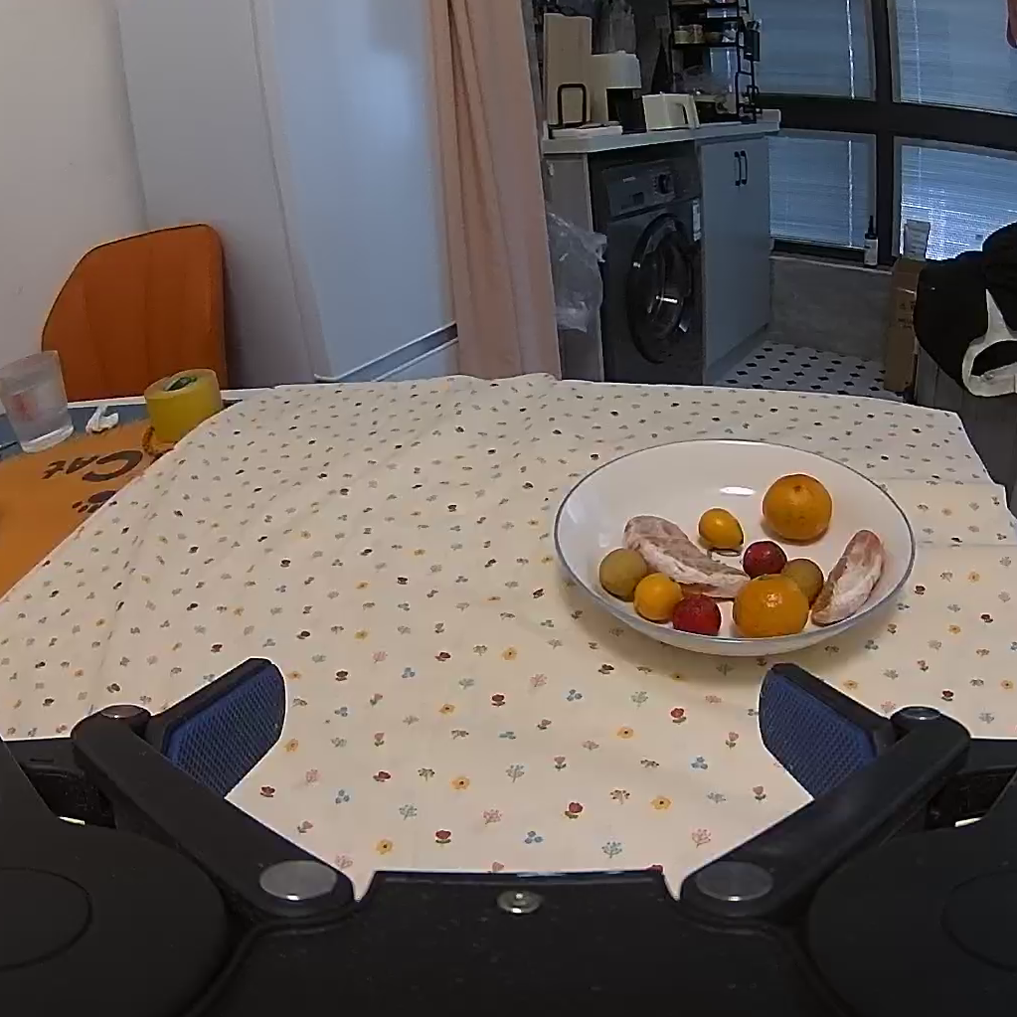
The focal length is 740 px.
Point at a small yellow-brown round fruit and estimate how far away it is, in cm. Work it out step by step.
Position in the image: (770, 606)
Edge pixels: (768, 576), (773, 636)
Apparent size = √((773 - 768)² + (636 - 576)²) = 60 px
Physical size ≈ 3.0 cm
Depth = focal length · physical size / apparent size = 740 · 3.0 / 60 = 37.0 cm
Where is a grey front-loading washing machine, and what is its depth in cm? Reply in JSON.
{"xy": [643, 189], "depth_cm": 186.3}
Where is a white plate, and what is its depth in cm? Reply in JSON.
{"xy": [676, 481], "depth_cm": 48.3}
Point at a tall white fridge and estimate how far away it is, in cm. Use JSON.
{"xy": [278, 46], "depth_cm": 96.4}
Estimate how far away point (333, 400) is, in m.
0.735
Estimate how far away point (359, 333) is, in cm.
125.5
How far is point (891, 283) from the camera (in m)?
2.295
